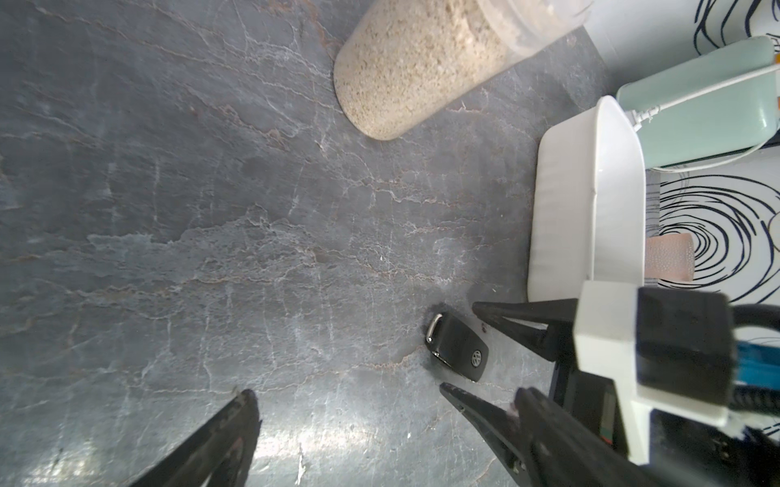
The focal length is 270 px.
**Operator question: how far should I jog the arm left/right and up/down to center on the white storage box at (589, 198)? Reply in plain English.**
19.1 cm to the right and 1.0 cm up, then it's aligned.

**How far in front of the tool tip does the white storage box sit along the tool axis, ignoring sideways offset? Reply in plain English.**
Around 18.6 cm to go.

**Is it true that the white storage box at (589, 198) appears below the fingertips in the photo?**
No.

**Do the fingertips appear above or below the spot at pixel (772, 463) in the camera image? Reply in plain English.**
The fingertips appear above the spot at pixel (772, 463) in the camera image.

